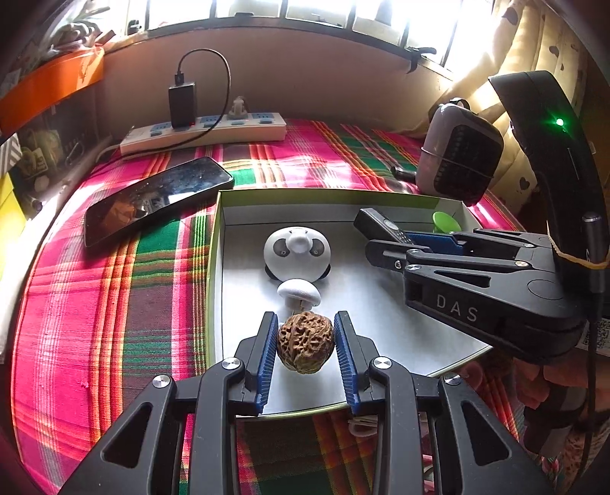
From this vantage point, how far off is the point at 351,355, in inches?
The camera is 3.2in from the point at 351,355.
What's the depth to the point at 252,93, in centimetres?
It's roughly 37.1cm from the lens.
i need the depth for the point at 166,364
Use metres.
It's about 0.110m away.
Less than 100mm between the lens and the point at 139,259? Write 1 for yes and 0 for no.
0
